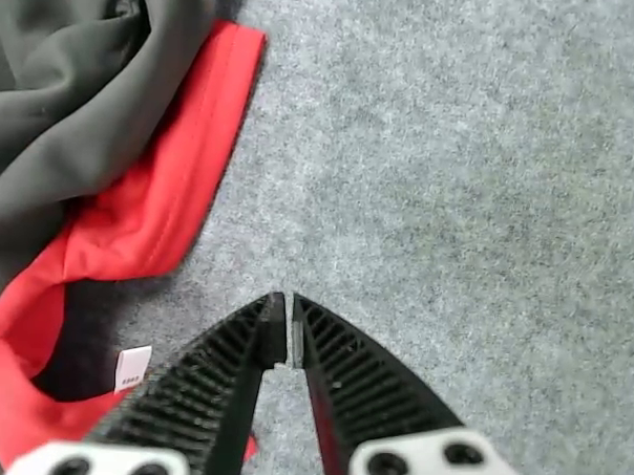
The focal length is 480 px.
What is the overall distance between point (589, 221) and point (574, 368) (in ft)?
0.19

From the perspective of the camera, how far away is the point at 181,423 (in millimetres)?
83

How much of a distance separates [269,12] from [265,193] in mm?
70

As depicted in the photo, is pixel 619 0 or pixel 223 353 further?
pixel 619 0

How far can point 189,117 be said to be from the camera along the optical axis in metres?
0.17

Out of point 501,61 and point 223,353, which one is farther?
point 501,61

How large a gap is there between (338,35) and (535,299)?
129mm

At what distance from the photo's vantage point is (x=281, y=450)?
195 millimetres

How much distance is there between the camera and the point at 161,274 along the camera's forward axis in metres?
0.18

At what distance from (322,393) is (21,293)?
11.6 cm

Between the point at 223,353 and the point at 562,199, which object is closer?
the point at 223,353

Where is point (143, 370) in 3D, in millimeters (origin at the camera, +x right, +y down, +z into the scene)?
(-62, 48, 170)

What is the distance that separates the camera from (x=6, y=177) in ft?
0.50

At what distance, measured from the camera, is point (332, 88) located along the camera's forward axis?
18.6cm

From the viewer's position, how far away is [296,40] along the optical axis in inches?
7.27

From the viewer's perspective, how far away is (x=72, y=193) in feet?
0.53

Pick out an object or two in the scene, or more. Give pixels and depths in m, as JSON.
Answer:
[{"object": "red shirt", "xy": [138, 203], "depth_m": 0.177}]

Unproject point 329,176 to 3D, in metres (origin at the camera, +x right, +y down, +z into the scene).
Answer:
(0.005, -0.024, 0.189)
